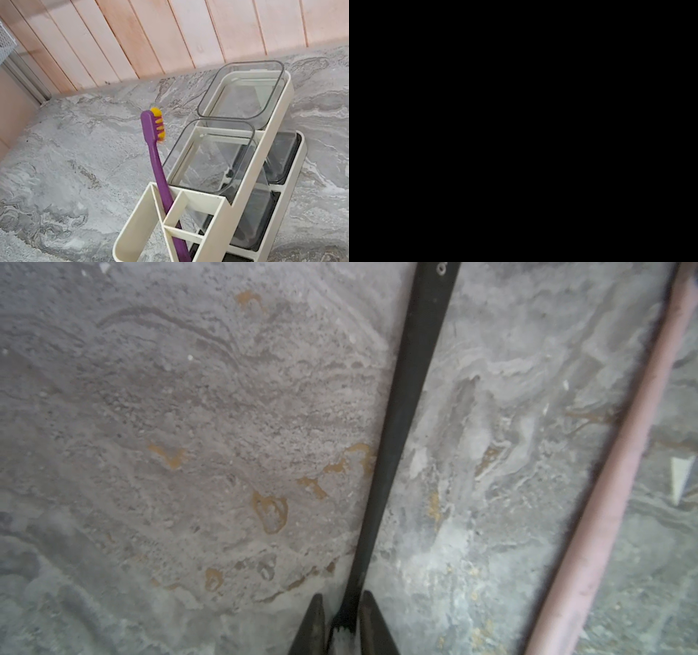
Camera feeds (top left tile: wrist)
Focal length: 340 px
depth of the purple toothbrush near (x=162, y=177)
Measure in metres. Around 0.288 m.
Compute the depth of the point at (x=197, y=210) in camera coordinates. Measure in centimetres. The depth is 28.8 cm.
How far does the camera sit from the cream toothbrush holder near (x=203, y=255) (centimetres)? Looks like 23.9 cm.
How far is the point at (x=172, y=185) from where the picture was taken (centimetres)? That's 30.8 cm.
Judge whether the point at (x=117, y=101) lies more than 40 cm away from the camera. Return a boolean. True
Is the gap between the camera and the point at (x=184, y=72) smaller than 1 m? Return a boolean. True
